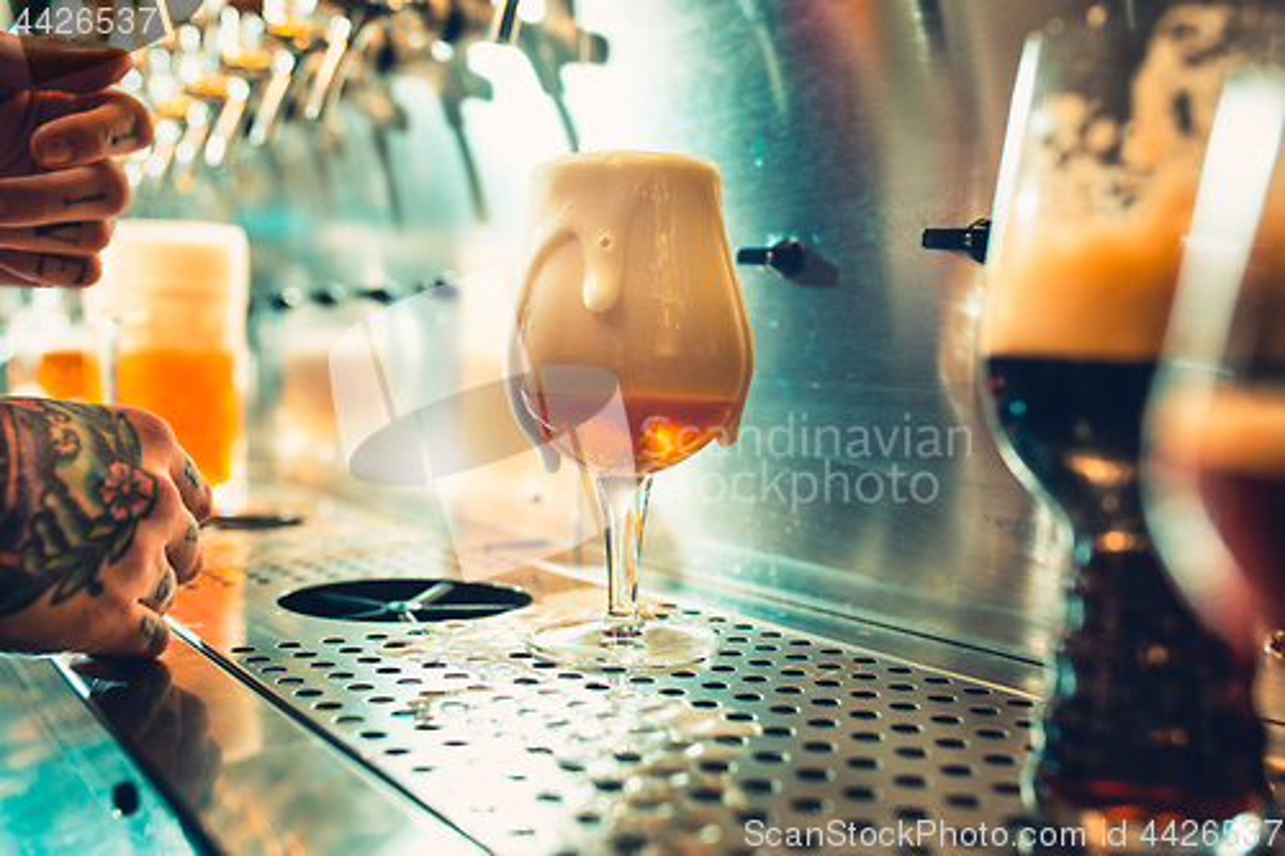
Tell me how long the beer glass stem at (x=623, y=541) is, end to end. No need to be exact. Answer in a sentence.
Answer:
The longest side of the beer glass stem at (x=623, y=541) is approximately 47 mm.
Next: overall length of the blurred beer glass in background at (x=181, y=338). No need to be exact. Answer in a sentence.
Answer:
The overall length of the blurred beer glass in background at (x=181, y=338) works out to 155 mm.
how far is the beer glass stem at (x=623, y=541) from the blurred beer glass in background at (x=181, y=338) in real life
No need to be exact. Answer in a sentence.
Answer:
The direct distance between the blurred beer glass in background at (x=181, y=338) and the beer glass stem at (x=623, y=541) works out to 377 mm.
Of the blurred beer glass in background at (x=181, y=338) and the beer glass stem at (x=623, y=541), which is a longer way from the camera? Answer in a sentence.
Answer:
Checking the blurred beer glass in background at (x=181, y=338) against the beer glass stem at (x=623, y=541), the farther from the camera turns out to be the blurred beer glass in background.
